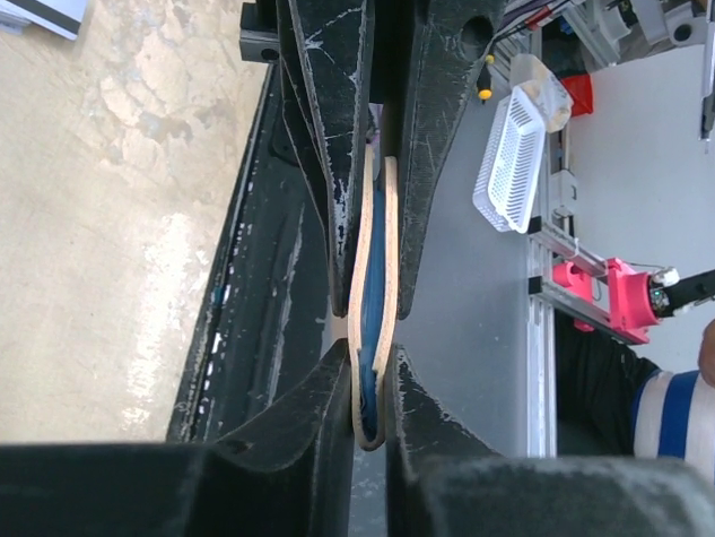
Which has the larger depth value, point (199, 84) or point (52, 383)? Answer: point (199, 84)
Depth estimate for point (172, 68), please. (in millimetres) No need to be exact. Say it as you would aloud. Answer: four hundred seventy-four millimetres
Is it point (604, 191) or point (593, 60) that's closer to the camera? Answer: point (593, 60)
How far away does point (512, 68) sit from the point where this was shot (millimetres)? No need to be exact. Say it as you would aloud. Answer: eight hundred ninety-two millimetres
